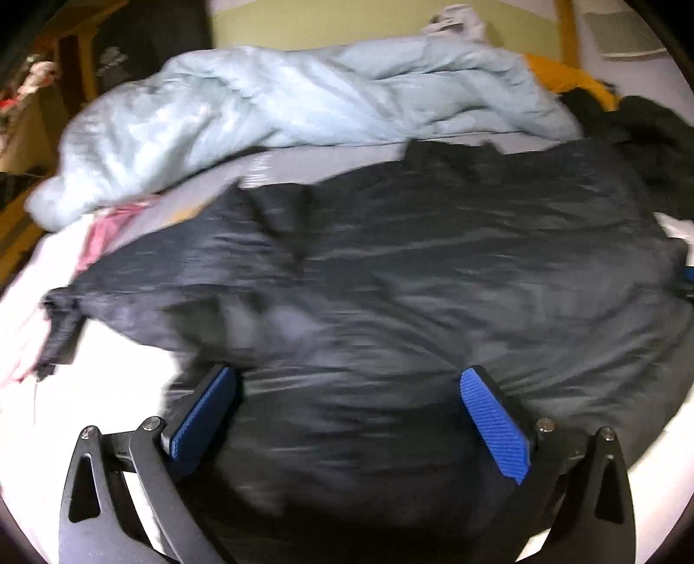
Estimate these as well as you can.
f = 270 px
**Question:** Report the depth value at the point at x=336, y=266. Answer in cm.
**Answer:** about 17.9 cm

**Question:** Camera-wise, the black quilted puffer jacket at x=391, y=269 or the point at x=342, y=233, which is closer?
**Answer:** the black quilted puffer jacket at x=391, y=269

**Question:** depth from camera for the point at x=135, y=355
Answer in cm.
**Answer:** about 15.1 cm

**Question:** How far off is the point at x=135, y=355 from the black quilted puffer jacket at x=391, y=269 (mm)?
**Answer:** about 199 mm

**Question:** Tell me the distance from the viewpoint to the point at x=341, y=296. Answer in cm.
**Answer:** about 15.7 cm

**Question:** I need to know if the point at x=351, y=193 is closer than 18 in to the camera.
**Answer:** yes

